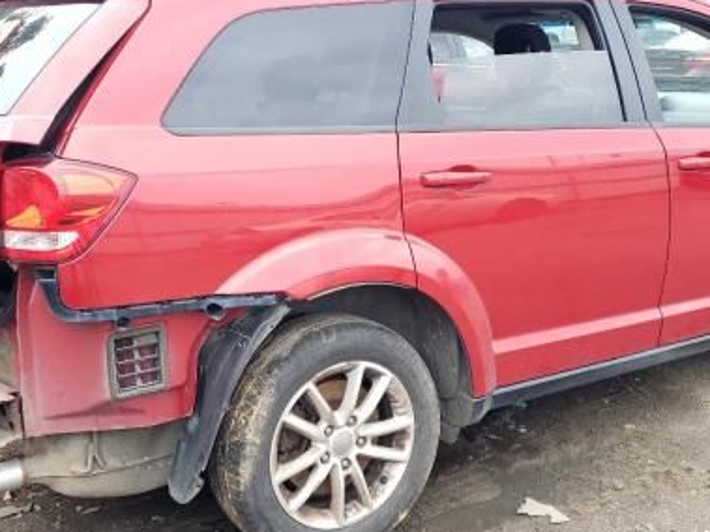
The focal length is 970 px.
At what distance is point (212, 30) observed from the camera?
278cm

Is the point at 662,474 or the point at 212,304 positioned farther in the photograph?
the point at 662,474

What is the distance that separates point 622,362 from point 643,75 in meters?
1.09

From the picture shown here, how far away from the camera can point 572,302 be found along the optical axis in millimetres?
3420

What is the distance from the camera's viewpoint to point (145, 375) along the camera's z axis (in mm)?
2689

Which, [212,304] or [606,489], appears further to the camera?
[606,489]

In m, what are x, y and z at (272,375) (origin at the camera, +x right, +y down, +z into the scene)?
(-0.23, 0.31, 2.81)

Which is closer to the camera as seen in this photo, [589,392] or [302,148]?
[302,148]

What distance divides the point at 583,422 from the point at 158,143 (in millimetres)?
2249

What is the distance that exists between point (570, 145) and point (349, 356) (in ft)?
3.65

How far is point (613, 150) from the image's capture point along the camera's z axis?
11.2ft

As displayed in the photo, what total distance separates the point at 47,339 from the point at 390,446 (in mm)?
1126

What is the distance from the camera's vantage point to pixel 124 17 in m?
2.70

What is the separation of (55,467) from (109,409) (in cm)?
24

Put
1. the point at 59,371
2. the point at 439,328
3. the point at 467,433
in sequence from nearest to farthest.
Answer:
the point at 59,371 → the point at 439,328 → the point at 467,433

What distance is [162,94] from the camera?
8.77 ft

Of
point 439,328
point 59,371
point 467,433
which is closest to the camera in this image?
point 59,371

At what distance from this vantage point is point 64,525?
333 centimetres

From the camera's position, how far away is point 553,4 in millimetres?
3484

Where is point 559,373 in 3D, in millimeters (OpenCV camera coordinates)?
(739, 389, 3480)

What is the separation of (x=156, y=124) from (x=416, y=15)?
0.98m

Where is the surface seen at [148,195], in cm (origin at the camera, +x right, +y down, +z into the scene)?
(-54, -19, 257)

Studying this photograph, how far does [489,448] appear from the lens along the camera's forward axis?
3.80 m
